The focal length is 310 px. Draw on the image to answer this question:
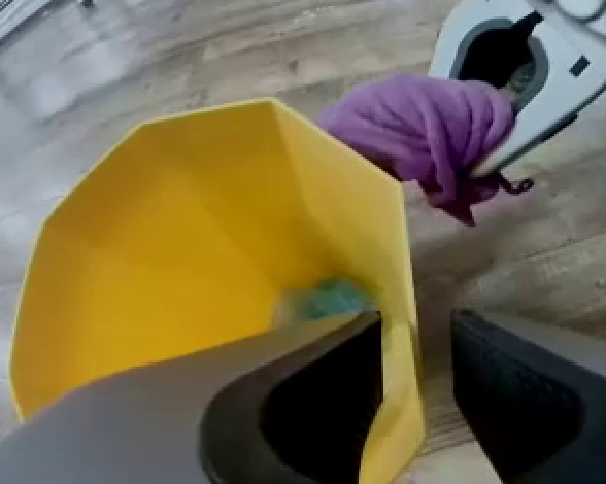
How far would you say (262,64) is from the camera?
632mm

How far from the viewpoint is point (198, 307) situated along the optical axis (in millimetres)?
220

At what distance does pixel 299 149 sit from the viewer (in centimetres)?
15.6

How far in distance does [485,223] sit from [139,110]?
788mm

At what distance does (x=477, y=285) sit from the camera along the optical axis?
0.34 metres

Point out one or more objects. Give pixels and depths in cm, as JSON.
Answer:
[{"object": "yellow wall", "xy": [194, 246], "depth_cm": 20.9}]

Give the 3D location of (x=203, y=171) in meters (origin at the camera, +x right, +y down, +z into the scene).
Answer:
(-0.059, -0.038, 0.184)

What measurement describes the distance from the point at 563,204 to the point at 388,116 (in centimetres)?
35.1

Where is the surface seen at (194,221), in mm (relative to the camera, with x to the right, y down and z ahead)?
(-67, -11, 202)

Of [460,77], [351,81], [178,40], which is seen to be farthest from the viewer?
[178,40]

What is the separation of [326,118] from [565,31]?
0.14m

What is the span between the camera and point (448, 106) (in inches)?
5.24

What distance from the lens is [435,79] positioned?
138mm

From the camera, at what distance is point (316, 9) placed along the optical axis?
668 mm

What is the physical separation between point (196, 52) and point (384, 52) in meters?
0.50

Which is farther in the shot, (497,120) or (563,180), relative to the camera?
(563,180)

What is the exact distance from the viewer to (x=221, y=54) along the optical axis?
701 mm

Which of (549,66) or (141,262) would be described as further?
(141,262)
